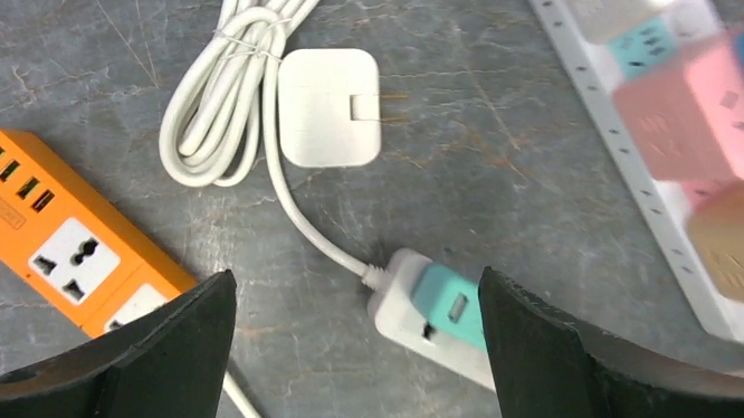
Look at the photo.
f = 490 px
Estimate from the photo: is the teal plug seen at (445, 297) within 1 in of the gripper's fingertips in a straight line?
No.

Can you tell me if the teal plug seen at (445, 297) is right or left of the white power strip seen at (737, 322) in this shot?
left

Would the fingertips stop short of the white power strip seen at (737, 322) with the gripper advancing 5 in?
No.

